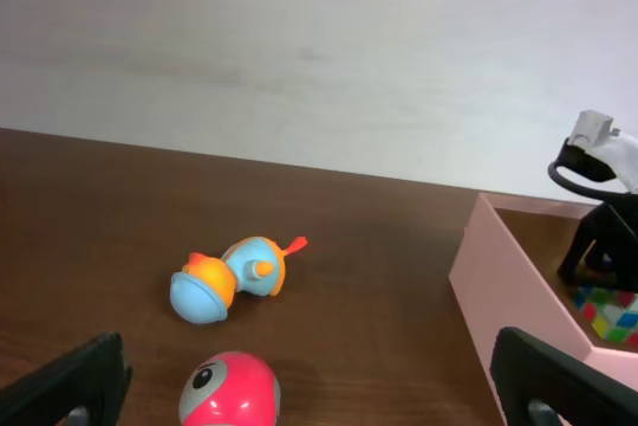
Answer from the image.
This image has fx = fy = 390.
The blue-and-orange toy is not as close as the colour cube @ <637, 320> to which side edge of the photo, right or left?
Right.
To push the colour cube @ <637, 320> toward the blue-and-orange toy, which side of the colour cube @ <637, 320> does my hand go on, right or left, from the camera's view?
Right.
